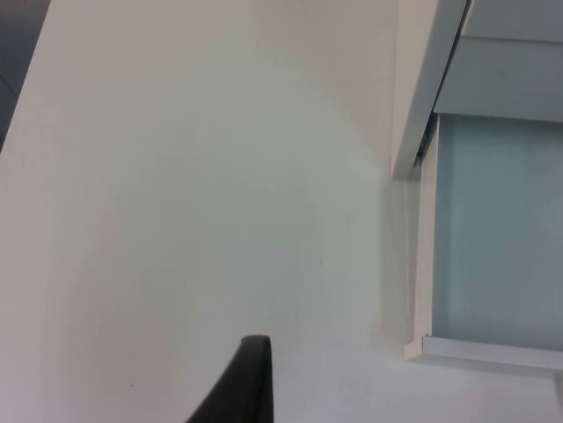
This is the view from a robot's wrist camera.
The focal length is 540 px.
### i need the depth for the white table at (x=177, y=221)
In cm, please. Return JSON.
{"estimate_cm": 47.3}

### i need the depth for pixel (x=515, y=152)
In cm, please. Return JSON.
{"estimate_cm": 46.5}

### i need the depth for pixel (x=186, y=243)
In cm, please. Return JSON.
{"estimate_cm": 46.3}

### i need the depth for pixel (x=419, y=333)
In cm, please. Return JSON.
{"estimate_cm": 40.6}

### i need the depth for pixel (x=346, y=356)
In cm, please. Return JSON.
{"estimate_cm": 41.6}

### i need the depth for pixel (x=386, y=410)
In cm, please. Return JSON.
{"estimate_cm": 39.8}

